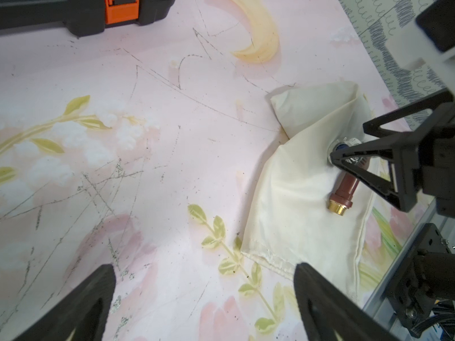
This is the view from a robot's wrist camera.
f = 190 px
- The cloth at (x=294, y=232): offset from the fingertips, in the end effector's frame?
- right 0.120 meters, down 0.102 meters and forward 0.128 meters
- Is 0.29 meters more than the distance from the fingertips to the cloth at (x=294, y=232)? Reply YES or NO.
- YES
